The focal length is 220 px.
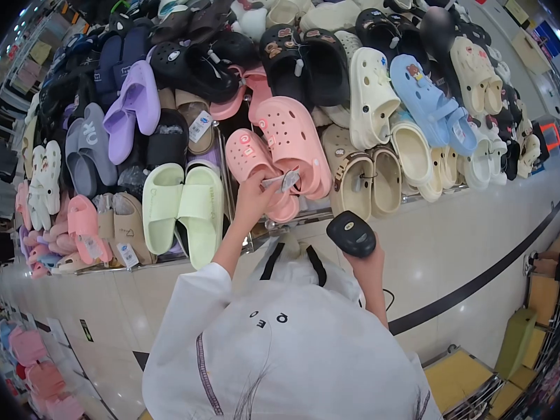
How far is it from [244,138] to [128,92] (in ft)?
1.287

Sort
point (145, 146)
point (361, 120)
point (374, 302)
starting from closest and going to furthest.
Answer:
point (374, 302)
point (361, 120)
point (145, 146)

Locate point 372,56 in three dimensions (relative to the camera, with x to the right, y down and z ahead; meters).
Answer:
(0.204, -0.343, 0.356)

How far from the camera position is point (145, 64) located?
38.7cm

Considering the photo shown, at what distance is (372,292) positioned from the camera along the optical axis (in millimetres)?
342

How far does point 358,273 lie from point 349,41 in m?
0.569

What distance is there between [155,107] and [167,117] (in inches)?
2.61

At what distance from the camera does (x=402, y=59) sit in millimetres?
345

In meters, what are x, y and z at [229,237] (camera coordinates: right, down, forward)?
(-0.088, 0.048, 0.369)

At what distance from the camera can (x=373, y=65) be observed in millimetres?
360

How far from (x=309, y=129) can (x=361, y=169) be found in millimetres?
171

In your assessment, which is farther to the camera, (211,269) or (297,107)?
(297,107)

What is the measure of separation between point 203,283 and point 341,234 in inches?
10.14

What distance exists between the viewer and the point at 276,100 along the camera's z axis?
1.419 ft

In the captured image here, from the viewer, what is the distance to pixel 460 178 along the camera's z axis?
0.569m

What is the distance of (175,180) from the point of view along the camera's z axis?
0.509 meters

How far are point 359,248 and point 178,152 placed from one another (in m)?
0.482

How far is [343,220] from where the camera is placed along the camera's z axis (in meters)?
0.390

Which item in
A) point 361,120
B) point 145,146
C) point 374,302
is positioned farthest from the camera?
point 145,146

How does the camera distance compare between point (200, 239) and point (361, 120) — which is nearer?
point (361, 120)

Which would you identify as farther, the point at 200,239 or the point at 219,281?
the point at 200,239

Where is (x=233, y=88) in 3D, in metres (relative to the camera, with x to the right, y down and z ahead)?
(-0.122, -0.315, 0.485)

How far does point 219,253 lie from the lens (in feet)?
1.215
